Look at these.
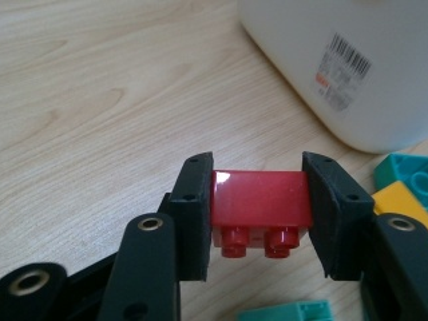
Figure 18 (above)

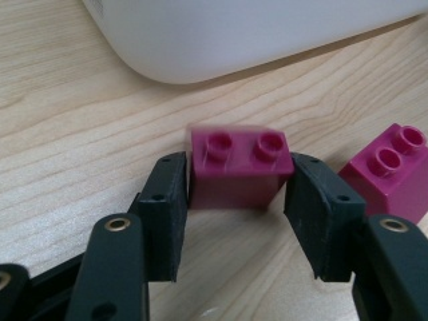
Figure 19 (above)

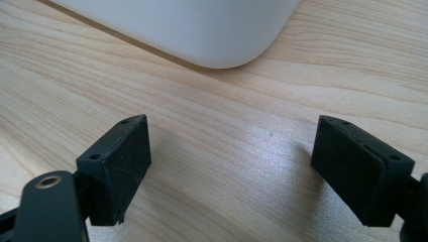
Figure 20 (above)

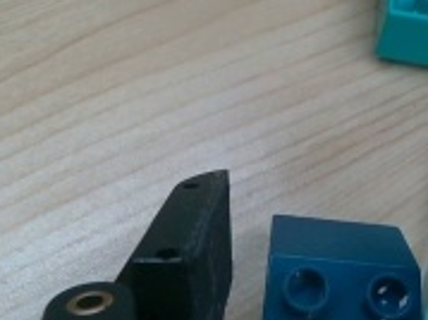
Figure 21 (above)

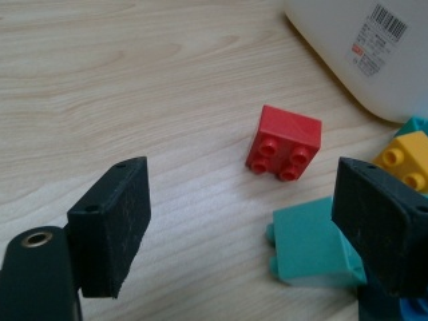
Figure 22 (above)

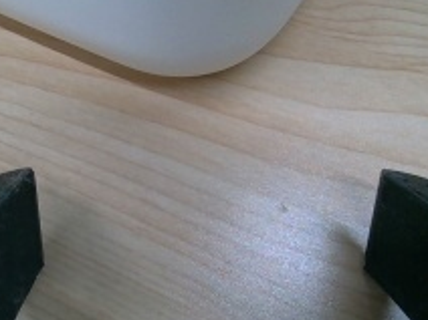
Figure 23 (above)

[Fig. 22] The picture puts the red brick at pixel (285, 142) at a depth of 5.6 in.
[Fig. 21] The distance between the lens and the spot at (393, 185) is 5.6 in.
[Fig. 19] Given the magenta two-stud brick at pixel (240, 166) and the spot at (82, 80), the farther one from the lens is the spot at (82, 80).
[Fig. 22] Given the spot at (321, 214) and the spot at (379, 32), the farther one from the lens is the spot at (379, 32).
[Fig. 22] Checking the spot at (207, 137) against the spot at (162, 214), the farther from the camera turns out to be the spot at (207, 137).
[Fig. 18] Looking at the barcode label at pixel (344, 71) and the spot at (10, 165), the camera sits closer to the barcode label at pixel (344, 71).
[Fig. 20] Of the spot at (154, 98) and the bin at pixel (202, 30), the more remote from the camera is the spot at (154, 98).
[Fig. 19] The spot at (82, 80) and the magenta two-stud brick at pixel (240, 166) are 3.7 in apart.
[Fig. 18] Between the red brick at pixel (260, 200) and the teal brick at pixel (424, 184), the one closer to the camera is the red brick.
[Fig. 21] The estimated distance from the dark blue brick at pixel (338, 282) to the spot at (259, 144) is 2.3 in.
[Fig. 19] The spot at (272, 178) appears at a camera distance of 3.4 in.
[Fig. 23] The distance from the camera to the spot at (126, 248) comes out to 4.0 in.
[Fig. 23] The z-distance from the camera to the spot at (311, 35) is 5.6 in.
